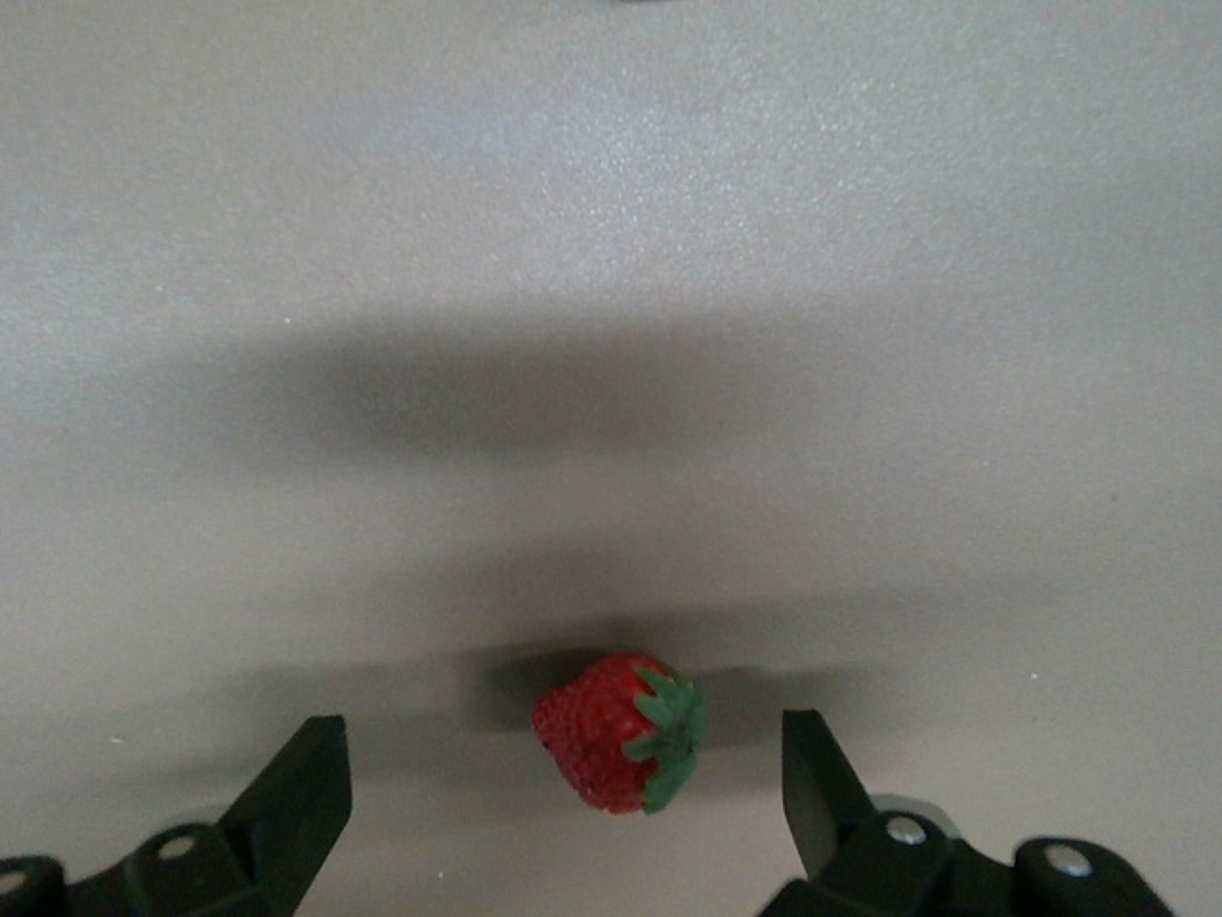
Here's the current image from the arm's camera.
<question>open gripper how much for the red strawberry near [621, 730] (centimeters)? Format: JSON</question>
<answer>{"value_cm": 3.3}</answer>
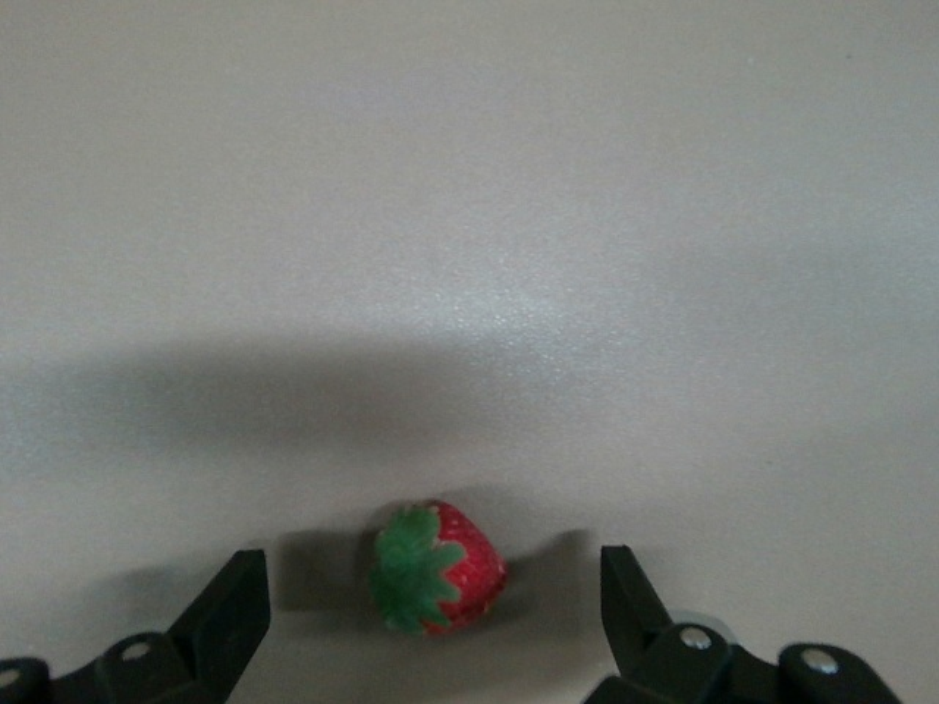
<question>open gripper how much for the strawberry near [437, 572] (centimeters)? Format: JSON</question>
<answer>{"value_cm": 3.1}</answer>
